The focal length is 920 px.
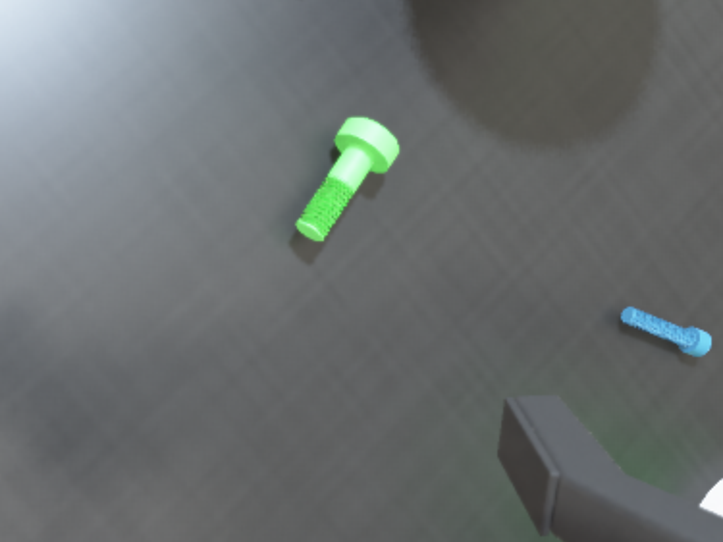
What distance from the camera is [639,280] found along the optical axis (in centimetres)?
34.8

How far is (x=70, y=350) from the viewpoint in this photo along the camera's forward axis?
255 millimetres

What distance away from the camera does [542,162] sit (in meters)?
0.333

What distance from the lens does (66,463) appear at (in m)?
0.253

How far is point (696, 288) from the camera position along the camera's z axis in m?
0.360

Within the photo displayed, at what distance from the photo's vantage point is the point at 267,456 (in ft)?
0.922

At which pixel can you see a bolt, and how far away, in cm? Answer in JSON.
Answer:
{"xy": [348, 170], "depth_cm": 28.3}
